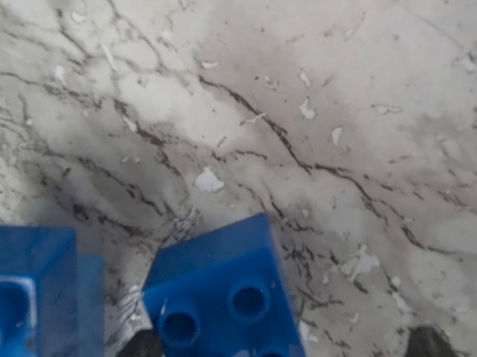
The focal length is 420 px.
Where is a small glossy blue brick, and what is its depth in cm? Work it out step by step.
Pixel: (215, 296)
Opposite edges: (160, 336), (285, 292)
Apparent size = sqrt((285 - 160)**2 + (336 - 292)**2) = 133 px
Physical size ~ 3.0 cm
Distance from the camera = focal length * physical size / apparent size = 420 * 3.0 / 133 = 9.5 cm
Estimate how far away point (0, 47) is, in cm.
10.2
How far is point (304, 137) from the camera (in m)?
0.113
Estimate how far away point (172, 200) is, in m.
0.112
